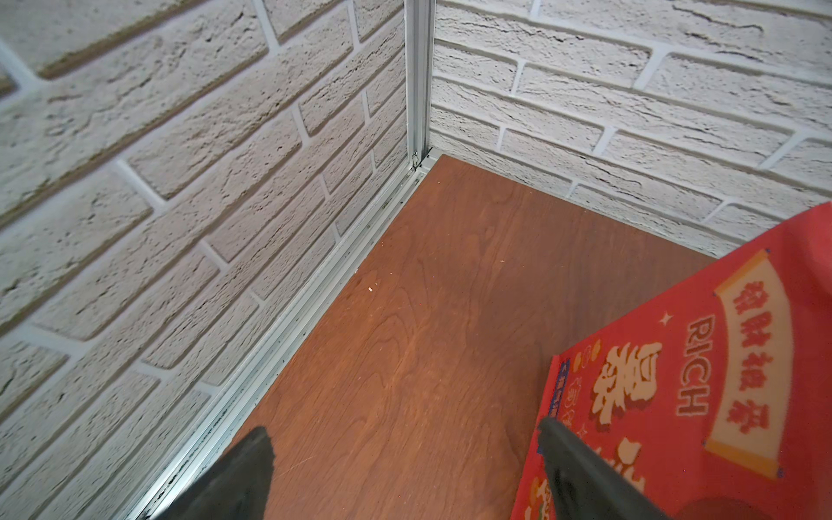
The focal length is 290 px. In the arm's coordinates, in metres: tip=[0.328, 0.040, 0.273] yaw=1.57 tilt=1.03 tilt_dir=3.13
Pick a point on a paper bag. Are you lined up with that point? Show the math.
Paper bag: at (720, 359)
Where the gripper would land if lowered vertically: (409, 453)
Offset right in the image ≈ 0.163 m
Offset up in the image ≈ 0.033 m
Image right, in the arm's axes = (cos(yaw), sin(yaw)) = (cos(1.57), sin(1.57)) = (0.001, 1.000)
Image up, in the arm's axes = (-sin(yaw), cos(yaw)) = (-1.000, 0.001)
Move = offset right × image right + offset up × image up = 0.163 × (0.001, 1.000) + 0.033 × (-1.000, 0.001) = (-0.033, 0.163) m
Target = tip + move = (0.328, 0.040) + (-0.033, 0.163) = (0.295, 0.203) m
Length of the move = √((-0.033)² + 0.163²) = 0.166 m
Lined up (within 0.02 m)? 0.166 ≥ 0.02, so no
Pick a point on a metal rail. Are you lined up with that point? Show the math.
Metal rail: at (288, 325)
Where the gripper would land if lowered vertically: (409, 453)
Offset right in the image ≈ -0.176 m
Offset up in the image ≈ 0.152 m
Image right, in the arm's axes = (cos(yaw), sin(yaw)) = (cos(1.57), sin(1.57)) = (0.001, 1.000)
Image up, in the arm's axes = (-sin(yaw), cos(yaw)) = (-1.000, 0.001)
Move = offset right × image right + offset up × image up = -0.176 × (0.001, 1.000) + 0.152 × (-1.000, 0.001) = (-0.152, -0.176) m
Target = tip + move = (0.328, 0.040) + (-0.152, -0.176) = (0.176, -0.136) m
Length of the move = √((-0.152)² + (-0.176)²) = 0.233 m
Lined up (within 0.02 m)? 0.233 ≥ 0.02, so no
